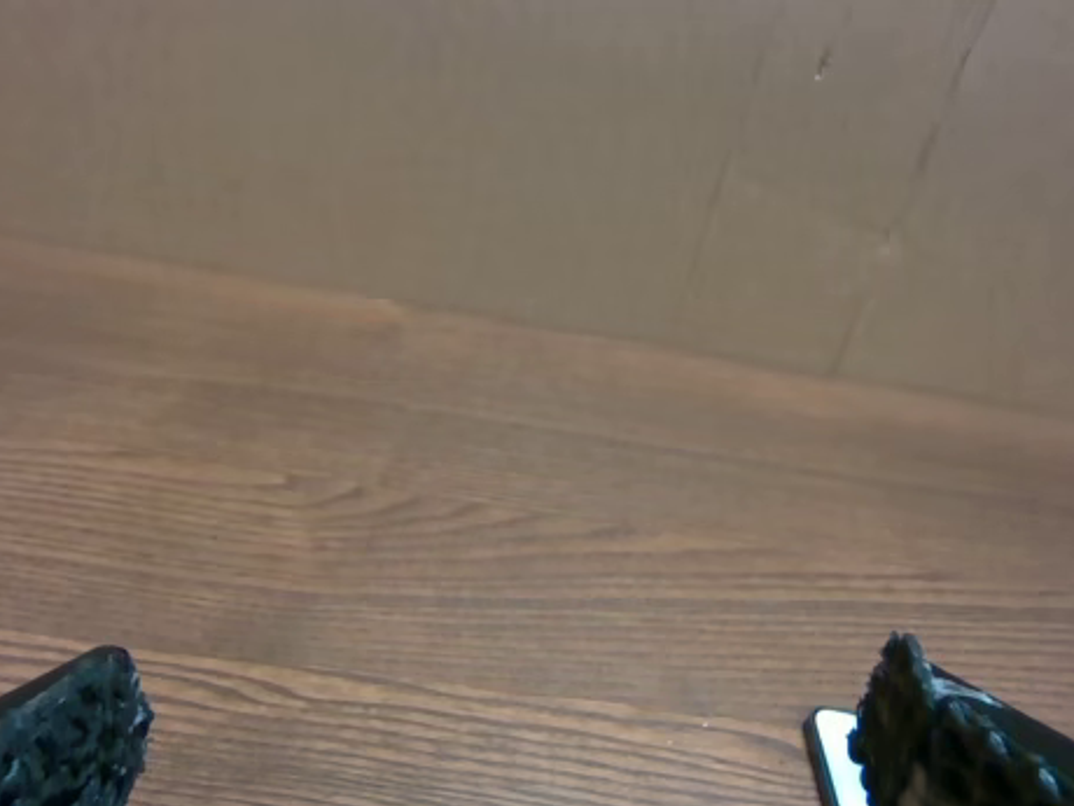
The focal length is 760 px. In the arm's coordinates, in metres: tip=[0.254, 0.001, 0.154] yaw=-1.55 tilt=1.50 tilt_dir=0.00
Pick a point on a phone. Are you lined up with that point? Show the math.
Phone: at (830, 760)
Spot straight below the gripper: below the image
Offset right in the image ~ 0.155 m
Offset up in the image ~ 0.120 m
Image right, in the arm's axes = (cos(yaw), sin(yaw)) = (cos(-1.55), sin(-1.55)) = (0.021, -1.000)
Image up, in the arm's axes = (-sin(yaw), cos(yaw)) = (1.000, 0.021)
Move = offset right * image right + offset up * image up = 0.155 * (0.021, -1.000) + 0.120 * (1.000, 0.021) = (0.123, -0.152) m
Target = tip + move = (0.254, 0.001) + (0.123, -0.152) = (0.377, -0.151) m
Distance to move = sqrt(0.123**2 + (-0.152)**2) = 0.196 m
Lined up (within 0.02 m)? 0.196 >= 0.02, so no
